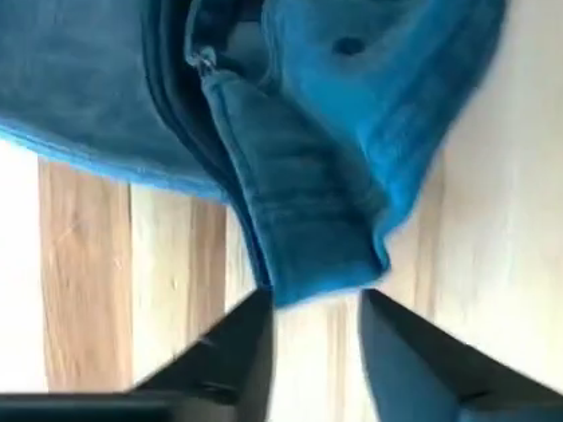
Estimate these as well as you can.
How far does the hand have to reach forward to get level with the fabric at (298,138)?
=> Close to 48 millimetres.
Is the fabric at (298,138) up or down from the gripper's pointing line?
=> It's up.
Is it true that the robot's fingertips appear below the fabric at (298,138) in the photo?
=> Yes.
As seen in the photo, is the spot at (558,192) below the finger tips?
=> No.
